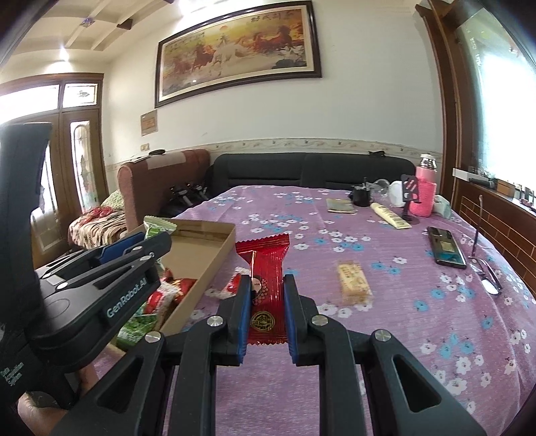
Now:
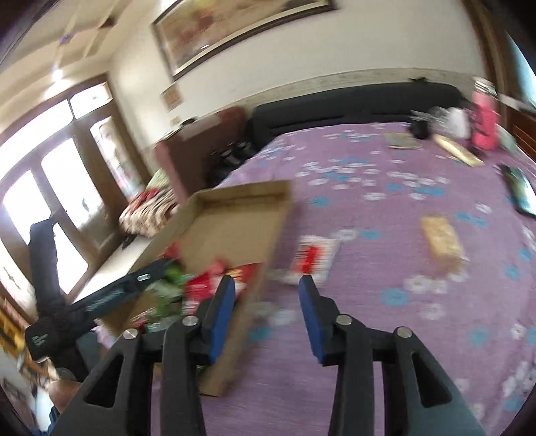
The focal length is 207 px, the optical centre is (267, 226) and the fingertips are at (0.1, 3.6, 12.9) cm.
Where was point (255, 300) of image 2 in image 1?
[190, 307]
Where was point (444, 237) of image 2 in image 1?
[353, 279]
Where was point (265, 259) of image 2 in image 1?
[202, 278]
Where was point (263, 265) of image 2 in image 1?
[200, 282]
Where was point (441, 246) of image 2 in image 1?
[350, 285]
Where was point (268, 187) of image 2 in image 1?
[215, 227]
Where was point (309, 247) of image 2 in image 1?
[237, 275]
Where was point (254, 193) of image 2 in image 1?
[202, 229]
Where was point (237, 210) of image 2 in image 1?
[182, 240]
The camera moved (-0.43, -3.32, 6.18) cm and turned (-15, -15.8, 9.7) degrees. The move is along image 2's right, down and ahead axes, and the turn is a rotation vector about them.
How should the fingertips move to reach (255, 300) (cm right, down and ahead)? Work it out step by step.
Match in image 1: (190, 307)
Lens distortion: too large to triangulate
Depth ≈ 19.2 cm
Right of the camera ≈ -1.1 cm
Down from the camera ≈ 7.1 cm
From the fingertips = (right, down, depth) − fingertips = (-1.1, 7.1, 19.2) − (0.1, 3.6, 12.9) = (-1.2, 3.5, 6.3) cm
If I closed now, would that point be between the fingertips? no
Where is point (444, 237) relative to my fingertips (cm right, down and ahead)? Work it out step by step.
Match in image 1: (353, 279)
Lens distortion: noticeable, but triangulation still works here
Without the rotation = (353, 279) rotated by (15, 15.8, -9.7) degrees = (432, 205)
Disparity in y = 205 − 237 = -32 px
Pixels from centre = 205 − 226 = -21 px
Depth = (focal length × move down − pixels from centre × move ahead) / disparity = (207 × (-3.32) − (-21) × 6.18) / (-32) = (-687.24 − (-129.78)) / (-32) = -557.46 / (-32) = 17.4 cm
Right of the camera ≈ 20.6 cm
Down from the camera ≈ 1.3 cm
From the fingertips = (right, down, depth) − fingertips = (20.6, 1.3, 17.4) − (0.1, 3.6, 12.9) = (20.5, -2.3, 4.5) cm
If I closed now, would that point be between the fingertips? no
